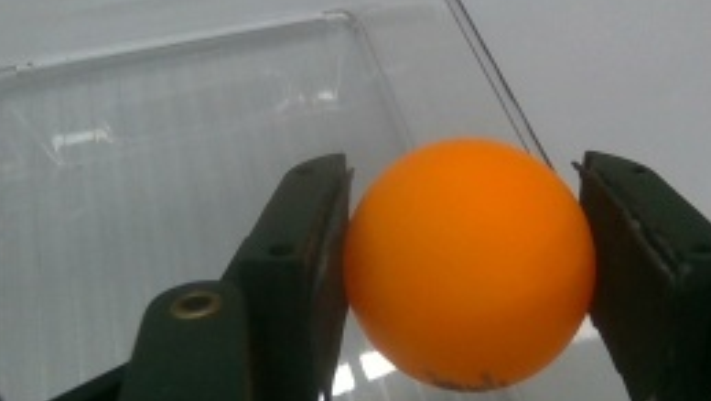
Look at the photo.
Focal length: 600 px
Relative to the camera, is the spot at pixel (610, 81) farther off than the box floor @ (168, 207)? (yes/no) Yes
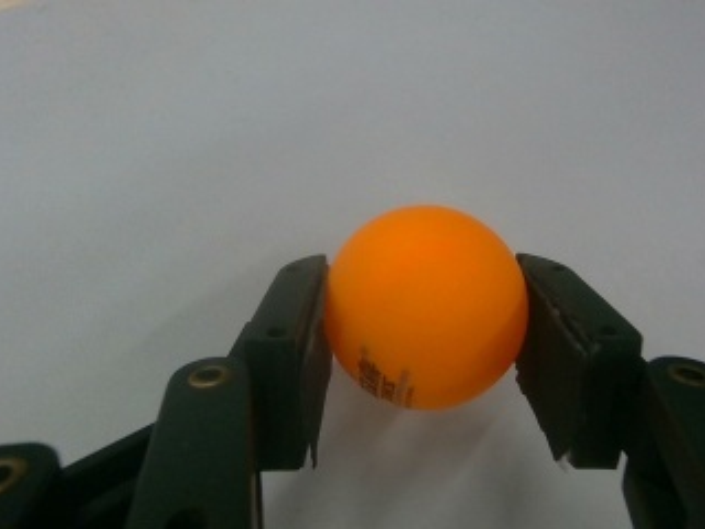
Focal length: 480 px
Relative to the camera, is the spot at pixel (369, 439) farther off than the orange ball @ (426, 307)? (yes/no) Yes
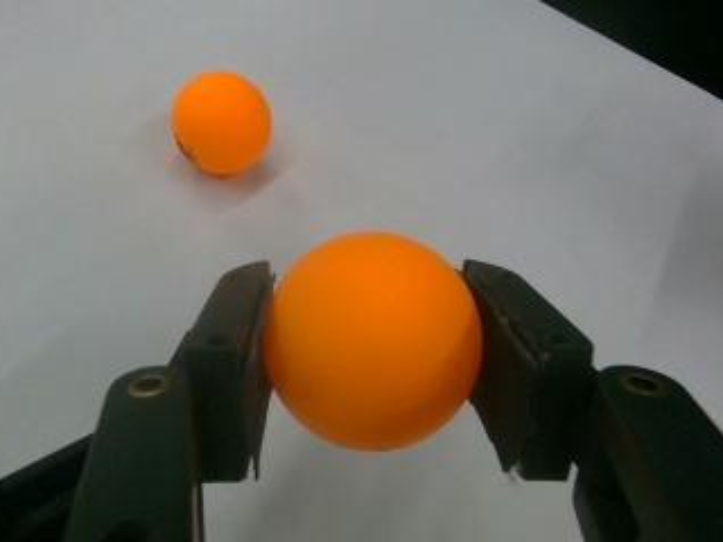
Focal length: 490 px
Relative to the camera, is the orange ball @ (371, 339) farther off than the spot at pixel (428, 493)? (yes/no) No
